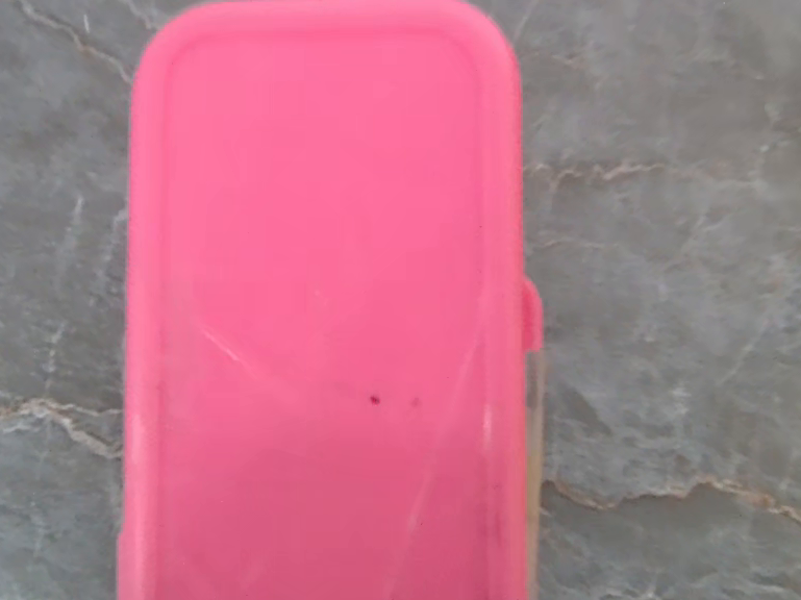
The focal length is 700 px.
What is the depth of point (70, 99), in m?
0.131
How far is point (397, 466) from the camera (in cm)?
7.8
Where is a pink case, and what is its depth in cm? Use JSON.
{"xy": [324, 385], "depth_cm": 7.9}
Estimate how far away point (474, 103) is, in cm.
8.3
